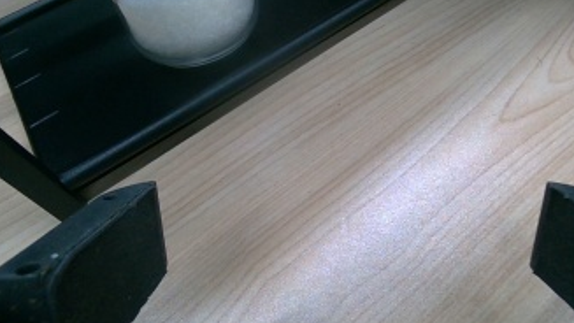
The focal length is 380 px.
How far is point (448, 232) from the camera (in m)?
0.121
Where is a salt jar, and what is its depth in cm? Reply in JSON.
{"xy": [186, 2], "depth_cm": 15.9}
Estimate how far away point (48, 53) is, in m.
0.225
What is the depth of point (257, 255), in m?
0.129
